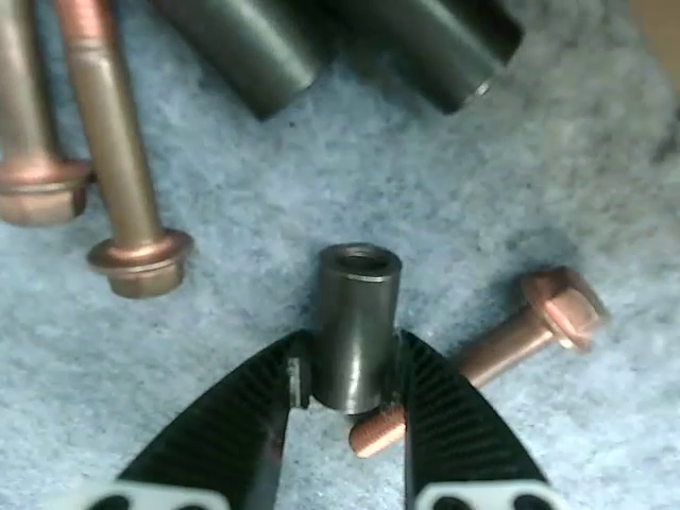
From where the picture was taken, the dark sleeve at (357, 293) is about 9.7 cm away.
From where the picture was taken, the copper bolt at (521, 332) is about 10.3 cm away.
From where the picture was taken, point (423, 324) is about 11.7 cm away.
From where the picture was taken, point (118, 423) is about 13.9 cm away.
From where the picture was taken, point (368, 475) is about 14.7 cm away.
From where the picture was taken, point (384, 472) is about 14.6 cm away.
